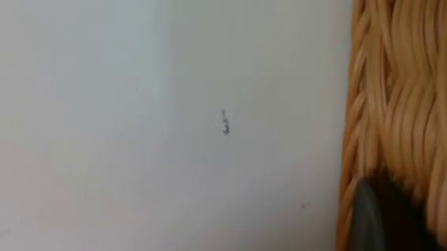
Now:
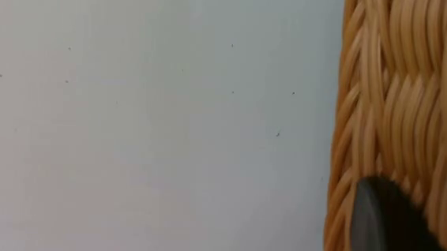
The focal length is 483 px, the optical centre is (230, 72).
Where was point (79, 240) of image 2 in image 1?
out of view
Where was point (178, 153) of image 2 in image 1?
out of view
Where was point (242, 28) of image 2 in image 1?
out of view
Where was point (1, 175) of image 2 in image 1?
out of view
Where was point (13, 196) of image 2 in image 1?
out of view
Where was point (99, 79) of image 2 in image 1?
out of view
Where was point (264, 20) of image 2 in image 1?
out of view
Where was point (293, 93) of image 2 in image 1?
out of view
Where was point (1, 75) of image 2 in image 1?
out of view
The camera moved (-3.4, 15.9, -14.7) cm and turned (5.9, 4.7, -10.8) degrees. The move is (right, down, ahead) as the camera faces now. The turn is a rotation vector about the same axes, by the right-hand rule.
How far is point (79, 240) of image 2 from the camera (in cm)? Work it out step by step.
Match in image 1: out of view, so can't triangulate
Estimated depth ≈ 23.3 cm
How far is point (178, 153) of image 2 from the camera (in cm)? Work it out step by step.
Match in image 1: out of view, so can't triangulate
Estimated depth ≈ 25.8 cm
